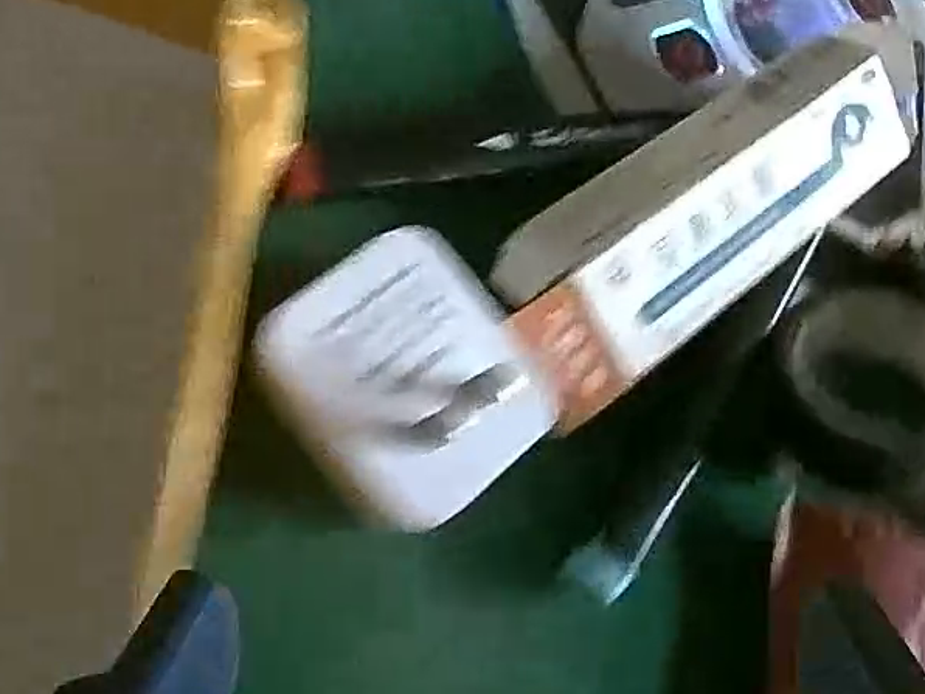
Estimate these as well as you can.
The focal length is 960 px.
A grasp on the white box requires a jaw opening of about five centimetres.
